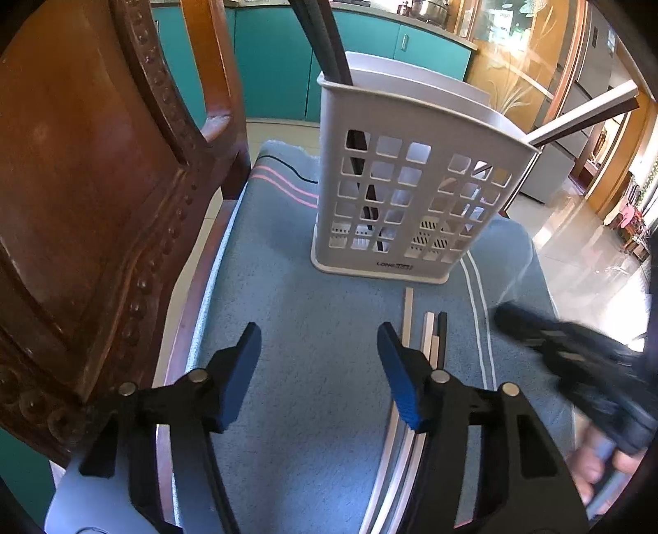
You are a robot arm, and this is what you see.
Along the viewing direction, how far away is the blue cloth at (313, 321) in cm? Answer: About 18.9 centimetres from the camera.
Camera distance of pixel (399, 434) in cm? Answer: About 13.9 centimetres.
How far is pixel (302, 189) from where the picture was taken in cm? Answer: It's 26.5 centimetres away.
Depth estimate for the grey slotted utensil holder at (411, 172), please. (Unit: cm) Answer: Approximately 13.4 centimetres.
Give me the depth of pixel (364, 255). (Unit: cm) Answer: The depth is 20.3 centimetres.
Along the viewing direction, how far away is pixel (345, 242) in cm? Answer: 19.4 centimetres, roughly.
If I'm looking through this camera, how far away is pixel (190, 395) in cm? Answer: The camera is 6.5 centimetres from pixel (190, 395).
